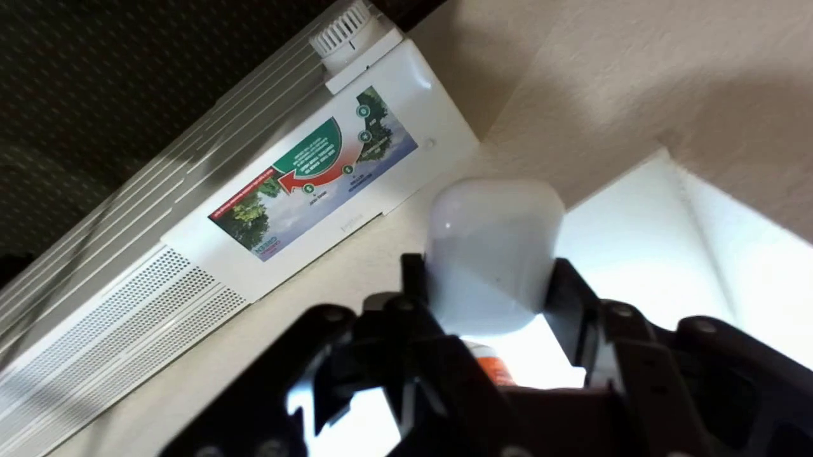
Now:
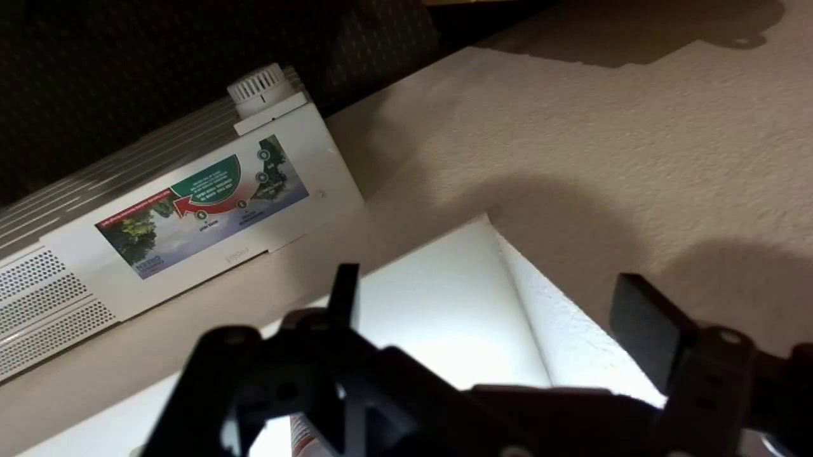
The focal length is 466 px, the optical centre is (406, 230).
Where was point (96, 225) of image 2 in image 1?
[209, 216]
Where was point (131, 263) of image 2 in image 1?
[249, 247]
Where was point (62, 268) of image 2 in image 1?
[187, 263]
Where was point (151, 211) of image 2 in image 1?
[258, 193]
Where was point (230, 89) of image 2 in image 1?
[313, 41]
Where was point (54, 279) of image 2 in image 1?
[182, 274]
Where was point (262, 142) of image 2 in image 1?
[359, 97]
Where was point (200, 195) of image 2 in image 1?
[304, 167]
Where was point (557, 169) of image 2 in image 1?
[744, 68]
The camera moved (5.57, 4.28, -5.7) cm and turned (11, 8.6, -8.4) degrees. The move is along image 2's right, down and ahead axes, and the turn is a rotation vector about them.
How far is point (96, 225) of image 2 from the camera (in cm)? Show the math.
Same point in image 1: (209, 216)
Lens distortion: small
Without the rotation = (209, 216) rotated by (-11, -8.6, 8.4) degrees = (116, 272)
Disparity in y = 272 − 225 = 47 px
Pixels from centre = 272 − 230 = 42 px
Depth = (focal length × move down − pixels from centre × move ahead) / disparity = (466 × 4.28 − 42 × (-5.7)) / 47 = (1994.48 − (-239.4)) / 47 = 2233.88 / 47 = 47.5 cm
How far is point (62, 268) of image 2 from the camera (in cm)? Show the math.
Same point in image 1: (187, 263)
Lens distortion: small
Without the rotation = (187, 263) rotated by (-11, -8.6, 8.4) degrees = (77, 320)
Disparity in y = 320 − 268 = 52 px
Pixels from centre = 320 − 230 = 90 px
Depth = (focal length × move down − pixels from centre × move ahead) / disparity = (466 × 4.28 − 90 × (-5.7)) / 52 = (1994.48 − (-513)) / 52 = 2507.48 / 52 = 48.2 cm
